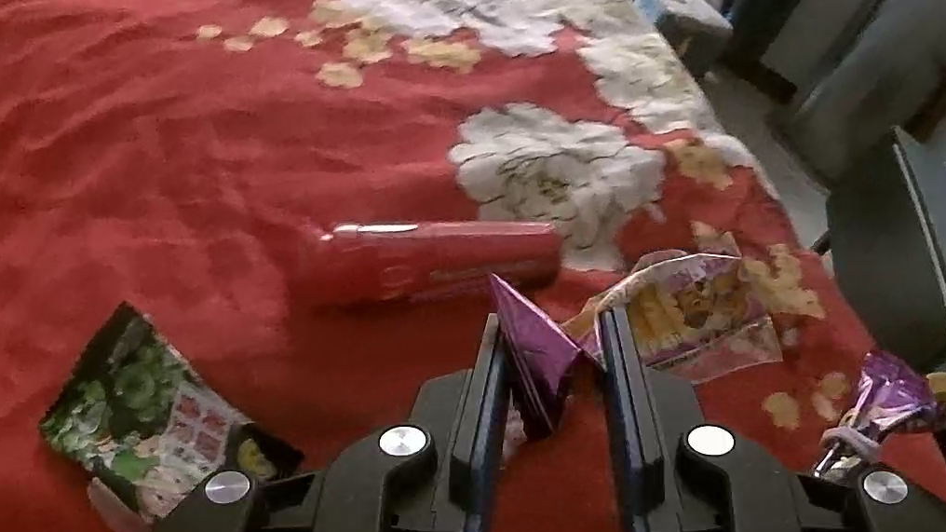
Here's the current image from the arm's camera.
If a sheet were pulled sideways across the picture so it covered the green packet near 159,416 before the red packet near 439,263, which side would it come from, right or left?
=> left
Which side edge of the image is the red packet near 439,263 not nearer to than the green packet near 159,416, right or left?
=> left
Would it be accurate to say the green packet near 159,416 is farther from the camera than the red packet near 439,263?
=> no
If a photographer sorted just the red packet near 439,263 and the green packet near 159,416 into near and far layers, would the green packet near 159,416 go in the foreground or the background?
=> the foreground
